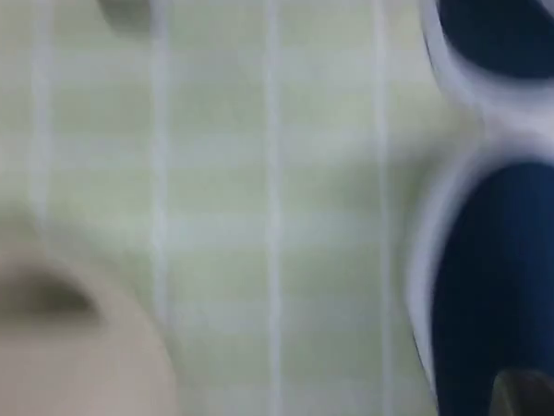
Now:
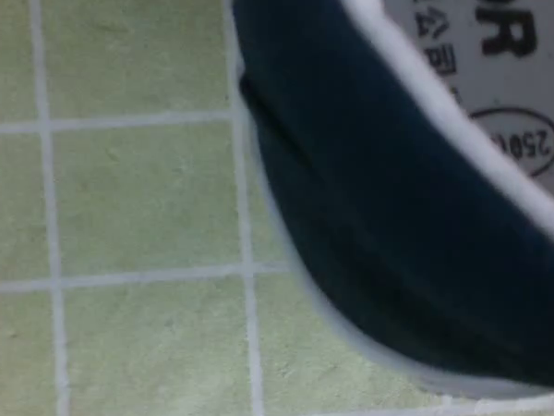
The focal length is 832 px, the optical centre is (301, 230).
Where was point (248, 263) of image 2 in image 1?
[354, 60]
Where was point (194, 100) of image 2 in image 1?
out of view
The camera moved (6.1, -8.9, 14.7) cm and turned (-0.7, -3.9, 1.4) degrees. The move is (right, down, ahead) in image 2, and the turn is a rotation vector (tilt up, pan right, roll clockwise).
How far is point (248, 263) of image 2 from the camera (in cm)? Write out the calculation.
Match in image 1: (354, 60)
Lens distortion: small
With the camera's turn undone = (354, 60) rotated by (0.7, 3.9, -1.4) degrees = (407, 46)
Shift in y = 46 - 263 = -217 px
Pixels from centre = 46 - 230 = -184 px
Depth = (focal length * move down - pixels from centre * move ahead) / shift = (832 * (-8.9) - (-184) * 14.7) / (-217) = (-7404.8 - (-2704.8)) / (-217) = -4700 / (-217) = 21.7 cm
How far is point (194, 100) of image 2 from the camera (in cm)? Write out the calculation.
Match in image 1: out of view, so can't triangulate
Depth by eye ≈ 21.7 cm
